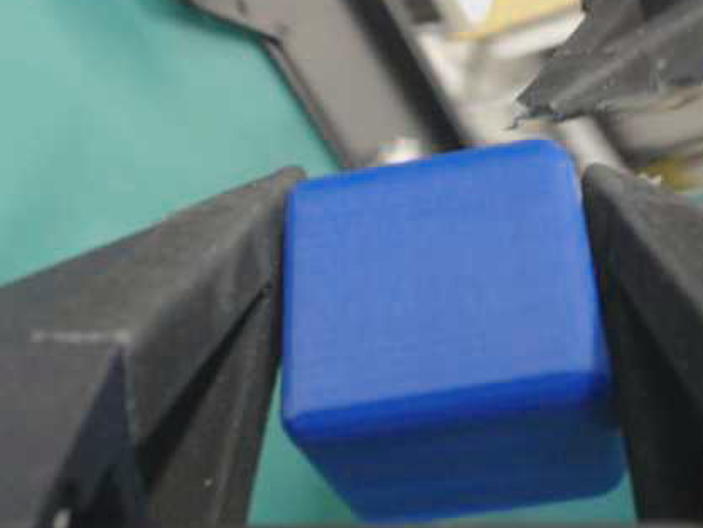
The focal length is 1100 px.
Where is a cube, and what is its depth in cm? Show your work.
Location: (440, 326)
Endpoints: (281, 363), (599, 311)
Size in the image = √((599 − 281)² + (363 − 311)²) = 322 px
True size ≈ 3.6 cm
Distance from the camera = focal length × true size ÷ size in the image = 1100 × 3.6 ÷ 322 = 12.3 cm
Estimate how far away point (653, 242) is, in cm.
11.8
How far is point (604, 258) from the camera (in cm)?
14.1
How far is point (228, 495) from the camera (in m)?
0.124
